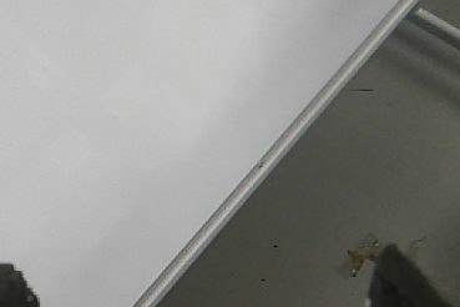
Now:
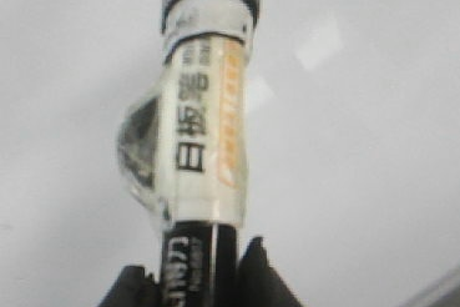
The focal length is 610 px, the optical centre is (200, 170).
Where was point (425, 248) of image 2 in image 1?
[187, 197]
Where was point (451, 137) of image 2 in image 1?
[171, 96]
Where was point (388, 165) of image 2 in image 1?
[125, 126]
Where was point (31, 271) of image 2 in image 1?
out of view
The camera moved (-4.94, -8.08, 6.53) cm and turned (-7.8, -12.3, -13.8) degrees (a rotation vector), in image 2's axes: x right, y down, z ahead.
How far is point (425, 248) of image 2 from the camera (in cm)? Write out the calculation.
Same point in image 1: (187, 197)
Lens distortion: small
With the camera's turn undone = (187, 197) rotated by (7.8, 12.3, 13.8) degrees = (322, 126)
Parallax in y = 126 - 248 = -122 px
Pixels from centre = 126 - 170 = -44 px
Depth = (focal length * move down - pixels from centre * move ahead) / parallax = (610 * (-8.08) - (-44) * 6.53) / (-122) = (-4928.8 - (-287.32)) / (-122) = -4641.48 / (-122) = 38.0 cm
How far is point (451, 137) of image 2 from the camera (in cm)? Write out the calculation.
Same point in image 1: (171, 96)
Lens distortion: small
With the camera's turn undone = (171, 96) rotated by (7.8, 12.3, 13.8) degrees = (333, 19)
Parallax in x = 333 - 451 = -118 px
Pixels from centre = 333 - 200 = 133 px
Depth = (focal length * move right - pixels from centre * move ahead) / parallax = (610 * (-4.94) - 133 * 6.53) / (-118) = (-3013.4 - 868.49) / (-118) = -3881.89 / (-118) = 32.9 cm
